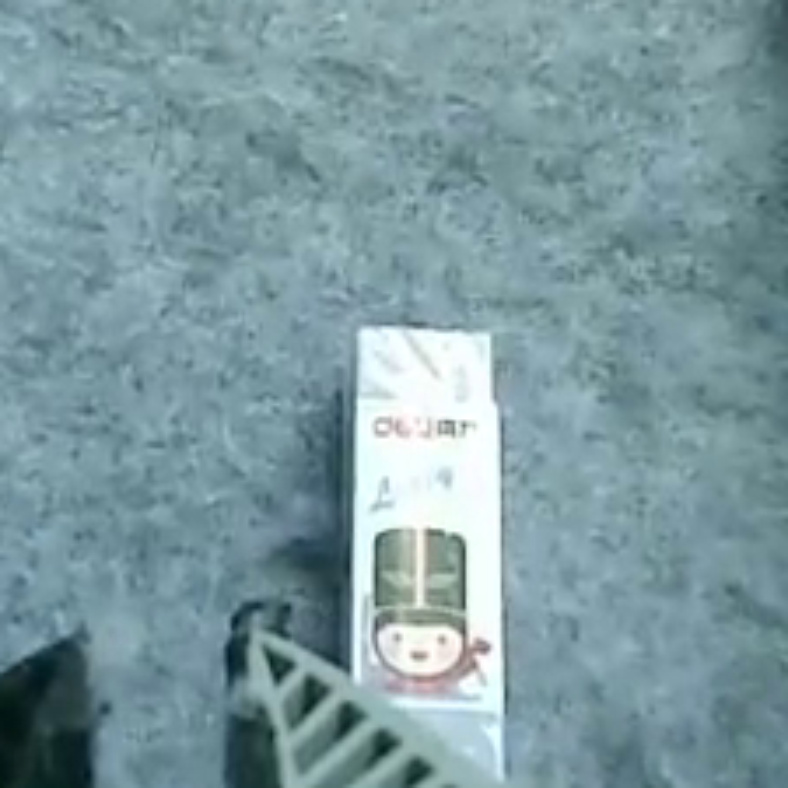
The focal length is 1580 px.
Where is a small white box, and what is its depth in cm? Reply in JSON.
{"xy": [425, 429], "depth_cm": 17.3}
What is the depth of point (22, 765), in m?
0.116
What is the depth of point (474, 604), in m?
0.166
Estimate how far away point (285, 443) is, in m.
0.188
